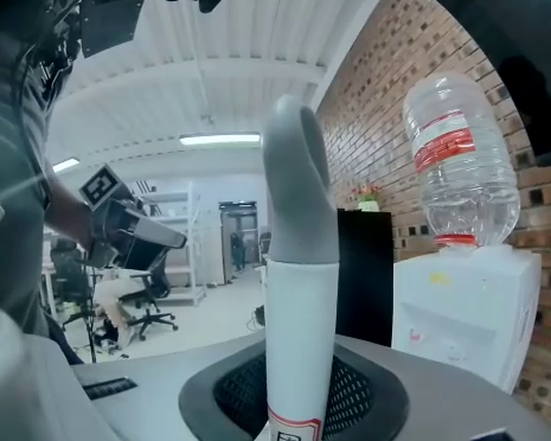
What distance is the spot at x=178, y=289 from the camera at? about 3.62 m
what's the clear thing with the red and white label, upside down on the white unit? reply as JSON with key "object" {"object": "water bottle"}
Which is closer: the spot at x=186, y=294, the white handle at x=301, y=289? the white handle at x=301, y=289
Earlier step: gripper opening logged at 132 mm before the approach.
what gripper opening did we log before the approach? 132 mm
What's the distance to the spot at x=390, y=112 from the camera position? about 0.86 m
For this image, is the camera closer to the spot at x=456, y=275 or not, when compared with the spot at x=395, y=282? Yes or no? yes
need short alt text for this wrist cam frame Fisheye view of a workspace with a white and grey object up close
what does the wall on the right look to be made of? It looks like it's made of brick.
